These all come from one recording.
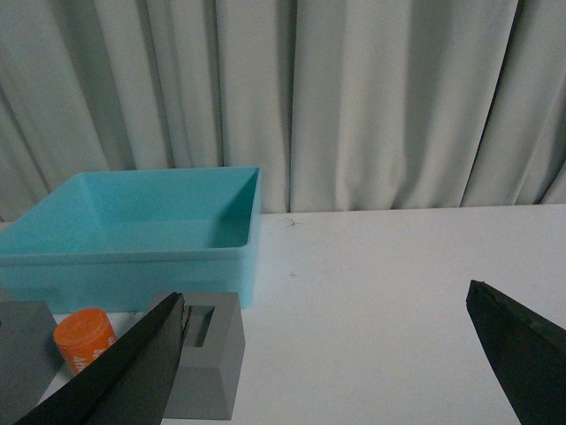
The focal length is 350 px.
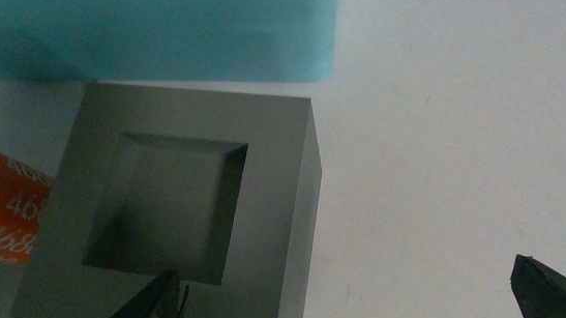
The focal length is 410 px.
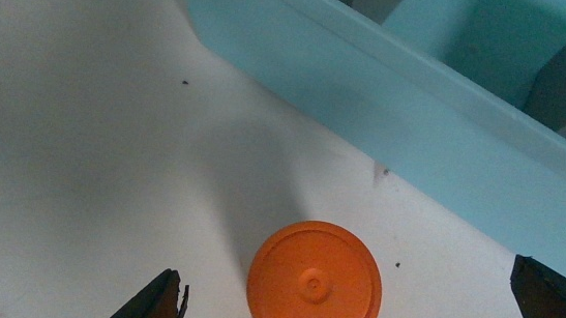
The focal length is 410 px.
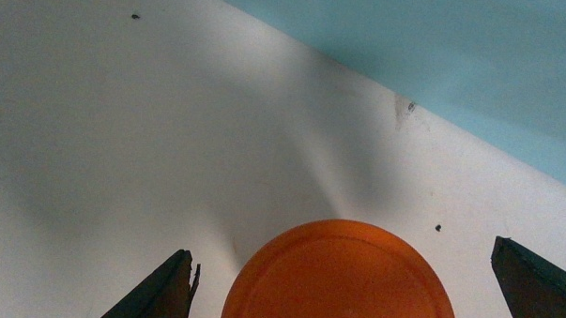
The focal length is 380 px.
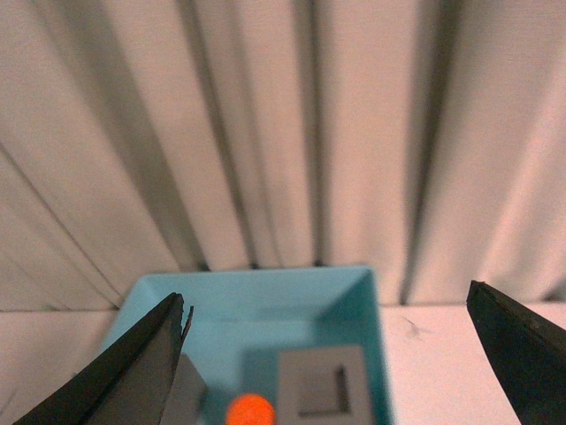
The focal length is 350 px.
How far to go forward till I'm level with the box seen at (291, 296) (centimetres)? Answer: 27.5
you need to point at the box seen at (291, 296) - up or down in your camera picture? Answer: down
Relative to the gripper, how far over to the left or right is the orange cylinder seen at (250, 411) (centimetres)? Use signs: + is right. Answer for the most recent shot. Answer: -3.9
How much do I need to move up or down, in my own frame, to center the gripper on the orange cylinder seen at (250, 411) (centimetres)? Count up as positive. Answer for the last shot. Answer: -25.7
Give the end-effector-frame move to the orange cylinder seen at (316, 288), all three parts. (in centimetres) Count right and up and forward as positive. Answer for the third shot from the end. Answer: [-0.1, -3.1, 2.6]
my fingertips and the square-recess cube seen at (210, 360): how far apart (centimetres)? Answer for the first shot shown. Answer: 22.9
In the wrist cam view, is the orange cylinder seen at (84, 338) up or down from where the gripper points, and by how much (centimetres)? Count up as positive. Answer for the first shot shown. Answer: -18.5
